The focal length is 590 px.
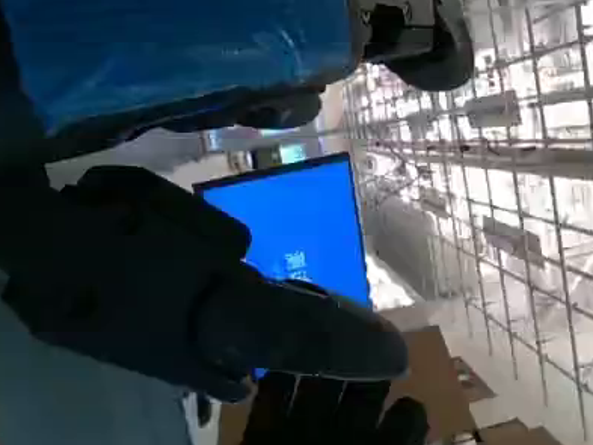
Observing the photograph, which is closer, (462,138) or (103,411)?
(103,411)

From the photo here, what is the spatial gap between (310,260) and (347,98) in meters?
4.407

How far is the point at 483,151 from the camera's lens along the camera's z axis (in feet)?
15.778

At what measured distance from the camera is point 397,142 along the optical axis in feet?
18.815

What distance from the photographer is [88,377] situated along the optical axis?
1.136 m

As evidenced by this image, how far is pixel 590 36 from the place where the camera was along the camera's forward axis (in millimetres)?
3241

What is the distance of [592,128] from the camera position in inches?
133.73

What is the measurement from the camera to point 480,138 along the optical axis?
4.786 metres

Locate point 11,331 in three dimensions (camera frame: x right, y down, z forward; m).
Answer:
(-0.507, 0.193, 1.131)

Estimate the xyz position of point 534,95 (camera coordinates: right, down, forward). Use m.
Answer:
(1.682, -0.894, 3.979)

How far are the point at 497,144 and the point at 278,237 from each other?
3.722 m

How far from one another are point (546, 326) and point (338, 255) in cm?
368.7

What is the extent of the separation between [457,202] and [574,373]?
1878 millimetres

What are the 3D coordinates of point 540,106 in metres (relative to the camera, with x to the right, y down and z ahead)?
(1.707, -0.811, 3.937)

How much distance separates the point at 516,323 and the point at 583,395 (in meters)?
0.949

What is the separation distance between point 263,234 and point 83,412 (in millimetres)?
487

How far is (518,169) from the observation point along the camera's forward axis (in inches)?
170.11

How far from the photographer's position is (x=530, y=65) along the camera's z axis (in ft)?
13.128

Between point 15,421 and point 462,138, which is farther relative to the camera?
point 462,138

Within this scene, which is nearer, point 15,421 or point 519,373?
point 15,421

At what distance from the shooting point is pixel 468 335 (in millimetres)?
5428
